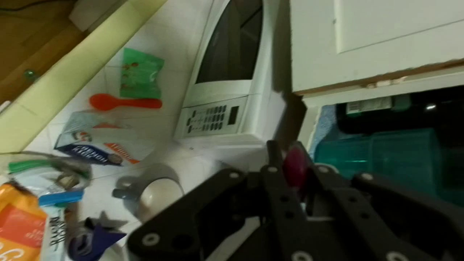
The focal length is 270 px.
The orange spoon at pixel column 125, row 102 lies at roughly 55.0 cm from the camera.
The physical width of the green packet at pixel column 141, row 73 comes out to 7.4 cm.
